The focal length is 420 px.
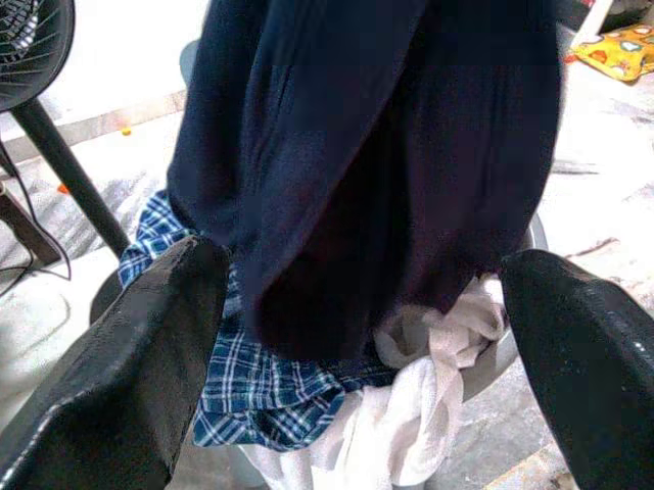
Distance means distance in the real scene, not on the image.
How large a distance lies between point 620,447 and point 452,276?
0.150 meters

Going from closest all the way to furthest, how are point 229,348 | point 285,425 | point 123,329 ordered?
1. point 123,329
2. point 285,425
3. point 229,348

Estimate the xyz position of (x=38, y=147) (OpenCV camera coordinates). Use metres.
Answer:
(-0.417, -0.140, 0.584)

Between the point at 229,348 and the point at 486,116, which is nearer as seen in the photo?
the point at 486,116

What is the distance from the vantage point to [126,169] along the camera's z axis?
1.228m

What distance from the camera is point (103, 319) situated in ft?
0.214

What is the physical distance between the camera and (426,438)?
0.235m

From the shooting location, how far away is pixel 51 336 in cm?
90.6

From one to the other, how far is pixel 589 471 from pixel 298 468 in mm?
216

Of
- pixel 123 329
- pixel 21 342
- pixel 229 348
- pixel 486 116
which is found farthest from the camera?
pixel 21 342

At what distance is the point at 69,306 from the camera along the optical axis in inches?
37.36

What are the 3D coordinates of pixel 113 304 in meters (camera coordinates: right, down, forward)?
(-0.036, 0.010, 0.069)

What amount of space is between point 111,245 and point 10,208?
1.050 ft

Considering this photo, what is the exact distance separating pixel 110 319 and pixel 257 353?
0.715 feet

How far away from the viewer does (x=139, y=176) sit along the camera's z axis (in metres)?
1.210

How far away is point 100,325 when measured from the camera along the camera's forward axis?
6.4 cm

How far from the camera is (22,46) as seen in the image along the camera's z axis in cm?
42.8

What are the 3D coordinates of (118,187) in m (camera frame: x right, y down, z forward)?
(-0.610, -0.166, 1.184)

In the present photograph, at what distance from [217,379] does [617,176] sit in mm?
1341

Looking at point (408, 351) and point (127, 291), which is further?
point (408, 351)

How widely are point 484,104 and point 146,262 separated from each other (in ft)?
0.868

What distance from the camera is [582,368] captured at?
70 mm

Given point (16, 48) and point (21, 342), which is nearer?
point (16, 48)
